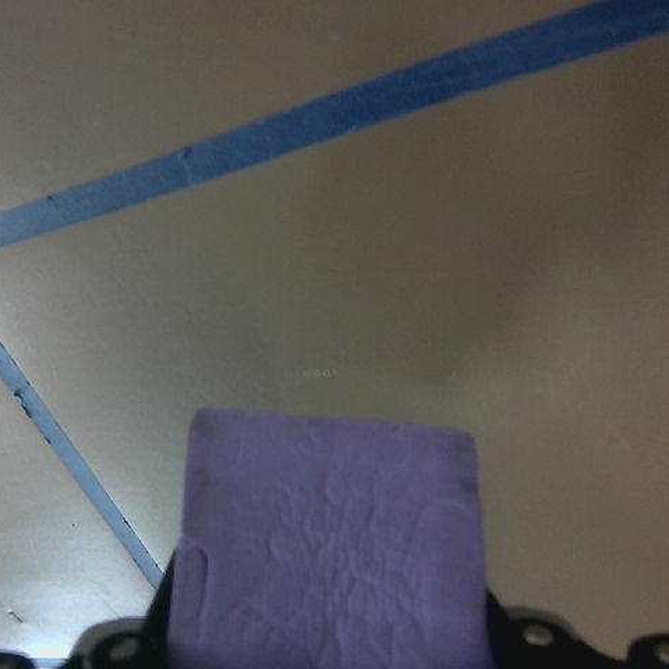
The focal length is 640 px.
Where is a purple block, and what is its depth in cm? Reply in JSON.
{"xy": [331, 551], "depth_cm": 12.3}
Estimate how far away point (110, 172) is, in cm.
16.9
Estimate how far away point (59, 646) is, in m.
0.336
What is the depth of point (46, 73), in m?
0.157
